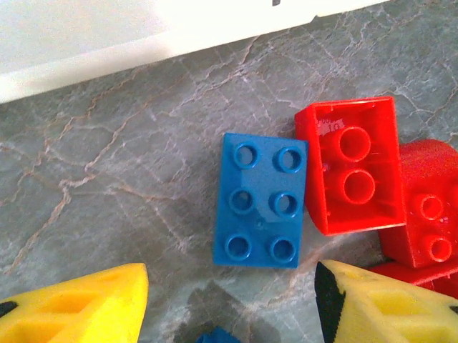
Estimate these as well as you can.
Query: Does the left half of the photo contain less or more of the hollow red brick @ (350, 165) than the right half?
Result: Less.
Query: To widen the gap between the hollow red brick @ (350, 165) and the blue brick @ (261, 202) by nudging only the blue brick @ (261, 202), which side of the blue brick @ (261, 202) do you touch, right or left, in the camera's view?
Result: Right.
